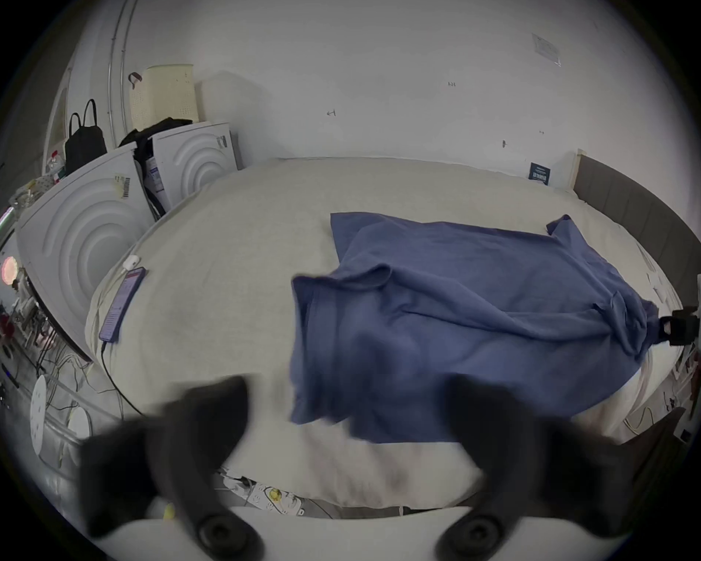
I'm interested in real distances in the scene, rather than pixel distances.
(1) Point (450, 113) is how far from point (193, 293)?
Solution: 51.3 inches.
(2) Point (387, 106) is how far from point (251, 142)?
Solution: 33.5 inches.
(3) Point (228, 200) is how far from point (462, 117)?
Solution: 46.7 inches.
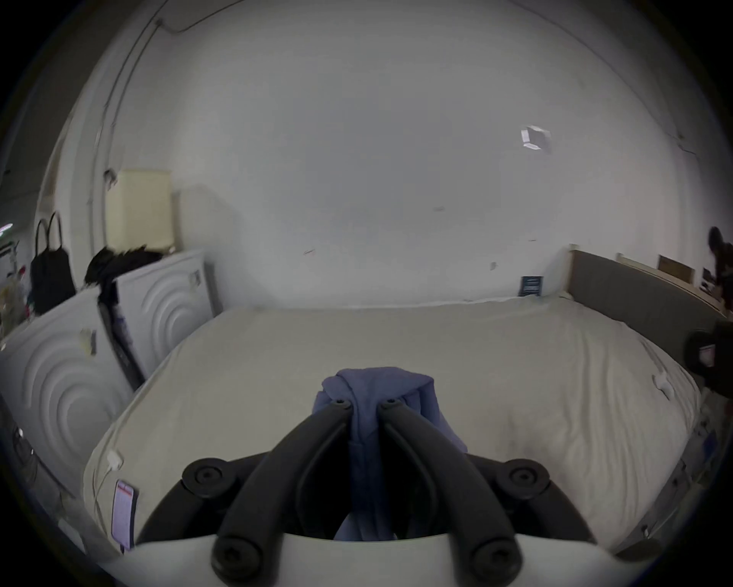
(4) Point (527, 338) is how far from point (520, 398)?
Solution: 13.3 inches.
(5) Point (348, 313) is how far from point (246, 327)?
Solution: 17.5 inches.
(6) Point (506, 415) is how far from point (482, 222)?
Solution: 37.1 inches.
